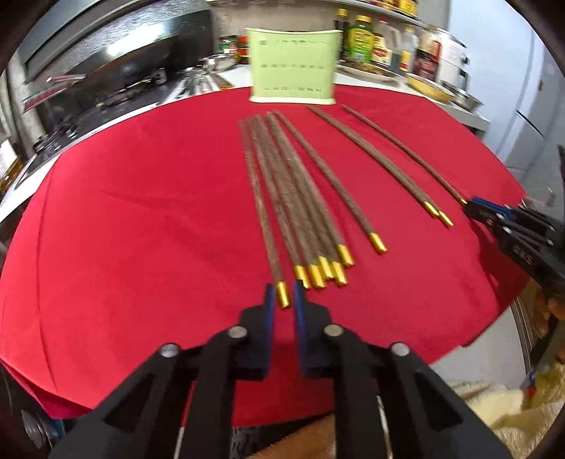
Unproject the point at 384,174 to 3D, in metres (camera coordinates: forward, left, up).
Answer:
(0.201, -0.106, 0.065)

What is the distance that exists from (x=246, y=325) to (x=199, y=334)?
5.4cm

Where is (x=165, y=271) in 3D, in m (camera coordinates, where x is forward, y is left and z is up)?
(0.141, 0.084, -0.024)

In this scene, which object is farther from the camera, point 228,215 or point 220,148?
point 220,148

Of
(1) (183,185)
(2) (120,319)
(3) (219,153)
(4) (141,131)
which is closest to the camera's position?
(2) (120,319)

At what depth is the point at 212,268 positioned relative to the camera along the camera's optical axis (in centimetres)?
14.3

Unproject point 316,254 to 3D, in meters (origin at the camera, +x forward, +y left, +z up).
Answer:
(0.144, -0.023, -0.011)

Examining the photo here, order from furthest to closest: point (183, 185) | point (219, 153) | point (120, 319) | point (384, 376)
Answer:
point (219, 153) > point (183, 185) > point (120, 319) > point (384, 376)

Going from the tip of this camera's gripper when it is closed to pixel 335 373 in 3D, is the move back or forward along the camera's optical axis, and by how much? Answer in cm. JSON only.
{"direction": "back", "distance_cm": 6.8}

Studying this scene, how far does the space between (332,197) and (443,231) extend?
11.2 centimetres

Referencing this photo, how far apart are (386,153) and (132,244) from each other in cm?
28.2

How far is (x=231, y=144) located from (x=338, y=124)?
141mm

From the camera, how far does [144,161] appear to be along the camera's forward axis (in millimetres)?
223

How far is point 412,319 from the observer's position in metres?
0.120

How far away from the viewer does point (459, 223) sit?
6.54 inches

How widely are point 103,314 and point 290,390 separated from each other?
0.146 meters

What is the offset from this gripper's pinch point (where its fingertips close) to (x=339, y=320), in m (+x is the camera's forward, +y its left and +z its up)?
(-0.008, -0.035, -0.016)

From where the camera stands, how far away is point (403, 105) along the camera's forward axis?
1.118 ft

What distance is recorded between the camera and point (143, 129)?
0.928 ft

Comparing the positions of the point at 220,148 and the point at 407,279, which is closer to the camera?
the point at 407,279

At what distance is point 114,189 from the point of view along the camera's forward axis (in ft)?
0.641

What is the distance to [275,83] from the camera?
282 mm

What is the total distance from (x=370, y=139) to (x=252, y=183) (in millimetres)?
168

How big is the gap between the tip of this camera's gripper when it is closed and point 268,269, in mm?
21

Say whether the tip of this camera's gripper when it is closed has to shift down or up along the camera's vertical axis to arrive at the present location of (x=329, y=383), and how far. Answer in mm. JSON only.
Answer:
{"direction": "down", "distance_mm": 48}

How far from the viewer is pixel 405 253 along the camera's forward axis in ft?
0.486
